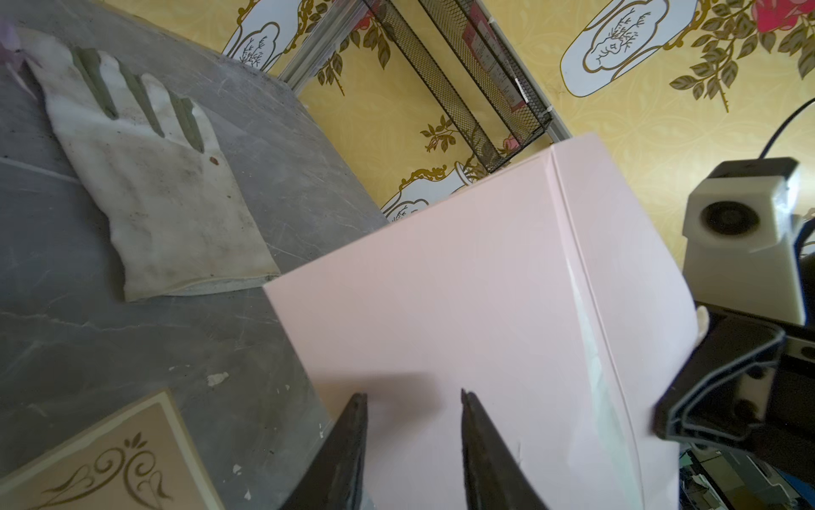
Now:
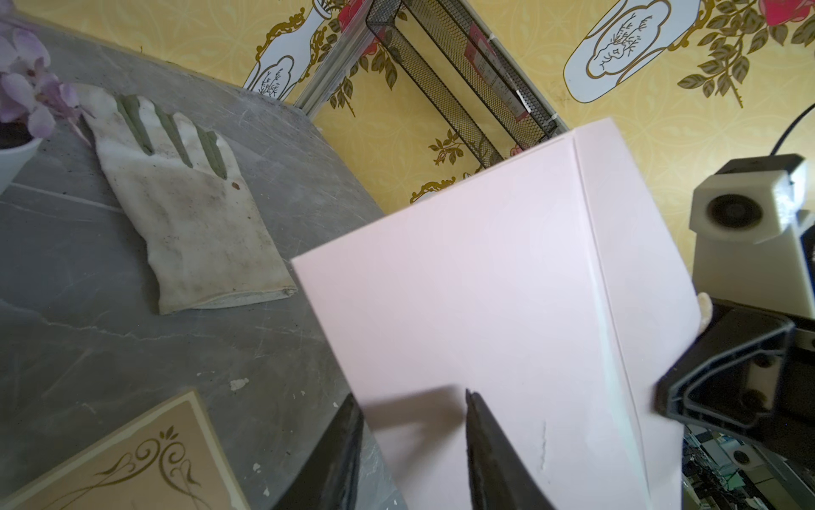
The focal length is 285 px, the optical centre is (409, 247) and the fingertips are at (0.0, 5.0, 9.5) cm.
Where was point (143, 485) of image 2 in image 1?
[104, 501]
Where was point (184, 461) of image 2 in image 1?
[154, 473]
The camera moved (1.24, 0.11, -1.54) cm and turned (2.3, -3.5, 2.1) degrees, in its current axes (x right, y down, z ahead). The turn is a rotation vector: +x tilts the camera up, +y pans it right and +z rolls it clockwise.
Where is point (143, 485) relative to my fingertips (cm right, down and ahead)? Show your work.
Same point in image 1: (104, 501)
Lens distortion: small
With the camera's turn undone = (104, 501) rotated by (-2.3, 3.5, -2.1) degrees = (138, 517)
Shift in y = 517 - 485 = 32 px
Pixels from centre = 517 - 247 = 270 px
Depth = (focal length * move down - pixels from centre * move ahead) / shift = (285 * 0.11 - 270 * (-1.54)) / 32 = (31.35 - (-415.8)) / 32 = 447.15 / 32 = 14.0 cm
Right of the camera ≈ -13.1 cm
Down from the camera ≈ 11.0 cm
Offset = (right, down, depth) - fingertips = (-13.1, 11.0, 14.0) - (0.0, 5.0, 9.5) = (-13.1, 6.0, 4.5) cm
Is that point where the fingertips would close? no
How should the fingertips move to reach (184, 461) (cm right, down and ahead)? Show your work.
Same point in image 1: (154, 473)
Lens distortion: small
With the camera's turn undone = (154, 473) rotated by (-2.3, 3.5, -2.1) degrees = (184, 489)
Shift in y = 489 - 461 = 28 px
Pixels from centre = 489 - 247 = 242 px
Depth = (focal length * move down - pixels from centre * move ahead) / shift = (285 * 0.11 - 242 * (-1.54)) / 28 = (31.35 - (-372.68)) / 28 = 404.03 / 28 = 14.4 cm
Right of the camera ≈ -11.4 cm
Down from the camera ≈ 10.2 cm
Offset = (right, down, depth) - fingertips = (-11.4, 10.2, 14.4) - (0.0, 5.0, 9.5) = (-11.4, 5.2, 4.9) cm
Is that point where the fingertips would close? no
